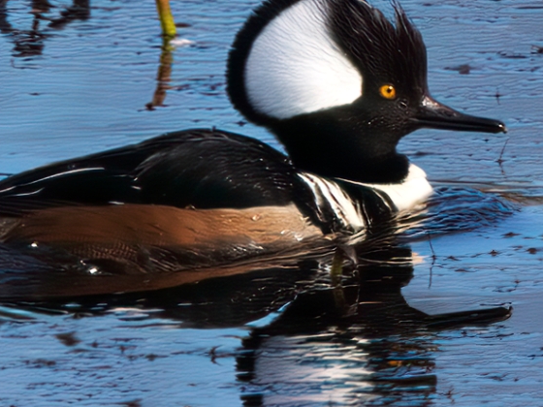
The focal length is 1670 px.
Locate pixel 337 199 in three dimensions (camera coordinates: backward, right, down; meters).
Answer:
(-7.96, 0.32, -0.02)

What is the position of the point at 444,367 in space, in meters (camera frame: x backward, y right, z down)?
(-6.02, 0.62, 0.59)

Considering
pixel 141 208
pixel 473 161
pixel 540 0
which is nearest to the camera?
pixel 141 208

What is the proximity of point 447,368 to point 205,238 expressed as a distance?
175cm

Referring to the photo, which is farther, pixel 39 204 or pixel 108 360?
pixel 39 204

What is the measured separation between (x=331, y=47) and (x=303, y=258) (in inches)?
41.1

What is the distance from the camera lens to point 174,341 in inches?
249

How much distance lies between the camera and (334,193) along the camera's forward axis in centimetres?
797

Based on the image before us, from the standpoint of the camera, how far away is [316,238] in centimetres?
781

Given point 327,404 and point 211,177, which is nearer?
point 327,404

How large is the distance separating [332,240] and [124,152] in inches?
42.0

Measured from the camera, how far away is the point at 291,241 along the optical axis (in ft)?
25.3

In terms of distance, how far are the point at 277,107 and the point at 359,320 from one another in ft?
5.15

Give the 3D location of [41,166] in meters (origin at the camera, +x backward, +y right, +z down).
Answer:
(-8.15, -1.12, -0.18)

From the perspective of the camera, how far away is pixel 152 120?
363 inches

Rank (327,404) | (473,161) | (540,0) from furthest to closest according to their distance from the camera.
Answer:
(540,0), (473,161), (327,404)

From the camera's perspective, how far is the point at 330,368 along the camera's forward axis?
6010 mm

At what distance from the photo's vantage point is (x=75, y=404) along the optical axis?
5623 millimetres

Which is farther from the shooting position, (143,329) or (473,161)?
(473,161)

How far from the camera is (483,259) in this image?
7478mm

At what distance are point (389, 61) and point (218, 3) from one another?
369 cm

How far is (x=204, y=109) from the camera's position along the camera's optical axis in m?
9.41

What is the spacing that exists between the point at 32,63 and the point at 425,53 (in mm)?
3176
